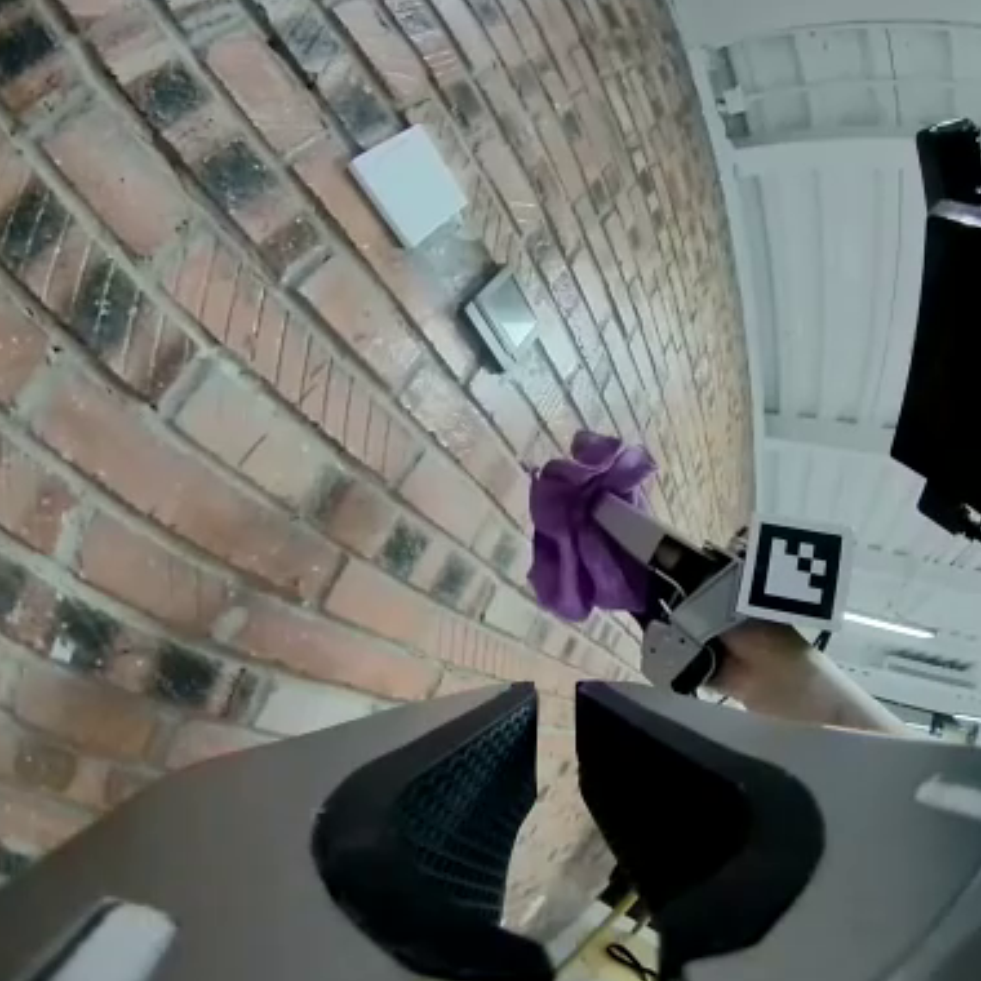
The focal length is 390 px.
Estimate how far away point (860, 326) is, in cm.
138.1
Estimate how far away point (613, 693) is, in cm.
9.4
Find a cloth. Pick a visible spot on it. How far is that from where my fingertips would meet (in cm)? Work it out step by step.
Where the fingertips would meet: pixel (566, 651), depth ≈ 11.0 cm
Cloth: pixel (579, 576), depth ≈ 29.5 cm
Ahead = object depth - fingertip depth = 29.5 - 11.0 = 18.5 cm
Right of the fingertips ≈ 2.3 cm
Down from the fingertips ≈ 2.8 cm
Total distance = sqrt(ahead^2 + right^2 + down^2) = sqrt(18.5^2 + 2.3^2 + 2.8^2) = 18.9 cm
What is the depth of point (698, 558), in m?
0.245
